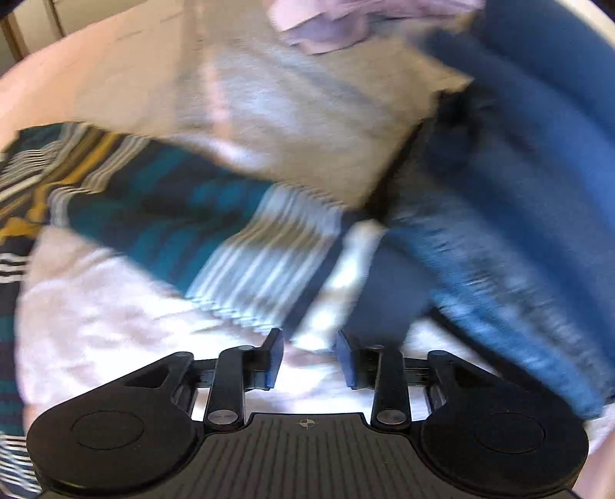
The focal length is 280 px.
[INFO] distance from camera to the surface at (364, 479): 39 mm
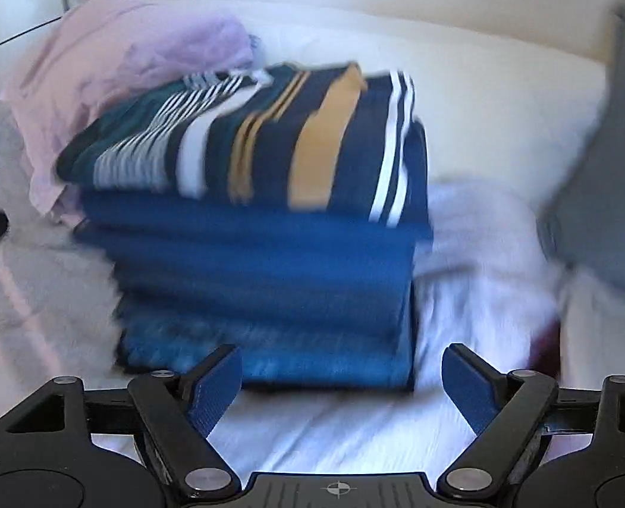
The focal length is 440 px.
[INFO] distance from camera to the surface at (56, 192): 707 mm
